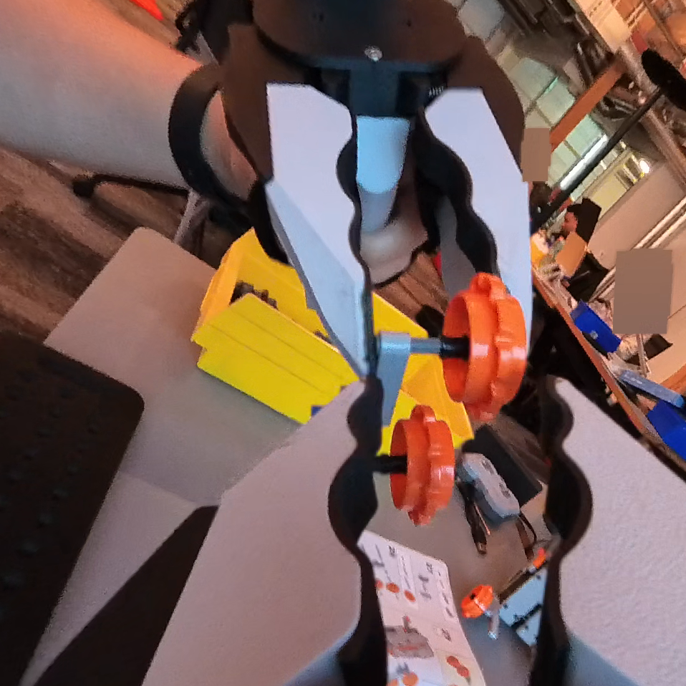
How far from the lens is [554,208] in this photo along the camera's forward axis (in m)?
3.301

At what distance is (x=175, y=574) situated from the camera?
8.4 cm

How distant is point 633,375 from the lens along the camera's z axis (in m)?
2.490

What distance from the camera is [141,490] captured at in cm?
43.8

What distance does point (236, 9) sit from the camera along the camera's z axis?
203.5 cm

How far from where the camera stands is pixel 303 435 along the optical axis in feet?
0.371

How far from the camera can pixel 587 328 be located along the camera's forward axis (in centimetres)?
295.1

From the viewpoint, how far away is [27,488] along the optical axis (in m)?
0.368

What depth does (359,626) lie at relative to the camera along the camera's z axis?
0.229 ft
